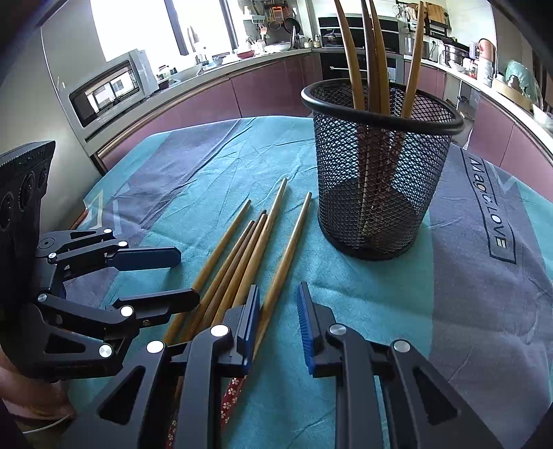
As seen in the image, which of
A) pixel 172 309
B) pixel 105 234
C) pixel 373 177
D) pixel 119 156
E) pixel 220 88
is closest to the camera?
pixel 373 177

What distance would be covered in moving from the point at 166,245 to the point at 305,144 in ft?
0.638

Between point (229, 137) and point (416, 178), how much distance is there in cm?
27.2

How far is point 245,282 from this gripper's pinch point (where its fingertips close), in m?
0.026

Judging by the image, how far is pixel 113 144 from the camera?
1.508 feet

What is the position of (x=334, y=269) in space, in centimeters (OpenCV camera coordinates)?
(3.8, 2.1, 13.8)

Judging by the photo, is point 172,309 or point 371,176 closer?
point 371,176

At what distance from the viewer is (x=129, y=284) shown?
15.7 cm

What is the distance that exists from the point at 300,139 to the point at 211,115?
0.782 m

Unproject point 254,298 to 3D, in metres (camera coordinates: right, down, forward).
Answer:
(-0.012, 0.031, 0.109)

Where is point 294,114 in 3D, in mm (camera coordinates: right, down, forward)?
(149, -1109, 1654)

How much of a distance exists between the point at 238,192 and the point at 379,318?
6.52 inches

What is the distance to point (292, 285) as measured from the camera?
136 millimetres

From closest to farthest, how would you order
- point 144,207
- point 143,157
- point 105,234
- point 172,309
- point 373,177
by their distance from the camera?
point 373,177
point 172,309
point 105,234
point 144,207
point 143,157

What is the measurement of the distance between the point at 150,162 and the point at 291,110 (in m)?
1.606

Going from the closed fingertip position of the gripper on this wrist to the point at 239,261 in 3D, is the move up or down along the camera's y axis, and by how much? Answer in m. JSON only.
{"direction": "up", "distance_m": 0.020}

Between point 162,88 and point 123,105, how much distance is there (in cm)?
32.9

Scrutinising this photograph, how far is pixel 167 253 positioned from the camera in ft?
0.503

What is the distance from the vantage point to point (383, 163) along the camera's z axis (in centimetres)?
8.4

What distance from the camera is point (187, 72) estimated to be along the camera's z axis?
2.557ft

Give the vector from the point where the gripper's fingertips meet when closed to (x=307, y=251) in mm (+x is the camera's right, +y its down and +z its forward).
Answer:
(20, -27, 21)

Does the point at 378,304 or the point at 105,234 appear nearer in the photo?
the point at 378,304

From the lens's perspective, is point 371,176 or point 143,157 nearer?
point 371,176

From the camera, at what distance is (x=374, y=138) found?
0.076 meters

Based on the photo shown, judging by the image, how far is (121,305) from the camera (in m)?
0.094

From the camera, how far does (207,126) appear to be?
326 mm

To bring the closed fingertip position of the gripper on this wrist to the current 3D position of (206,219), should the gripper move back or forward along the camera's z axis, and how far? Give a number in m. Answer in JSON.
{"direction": "forward", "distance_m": 0.061}
